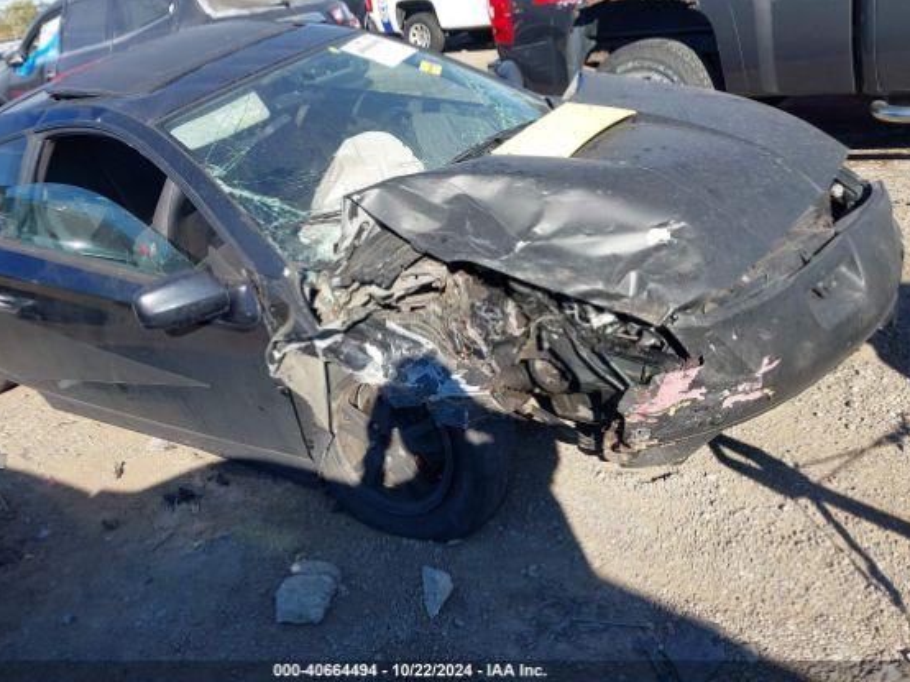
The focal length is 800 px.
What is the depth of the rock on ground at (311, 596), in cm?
259.0
